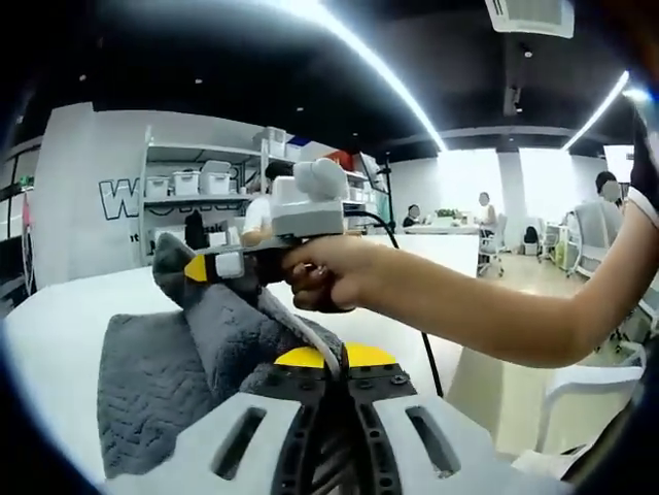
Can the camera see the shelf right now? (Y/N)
Y.
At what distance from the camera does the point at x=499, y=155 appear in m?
3.91 metres.
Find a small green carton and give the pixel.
There isn't a small green carton in this view.
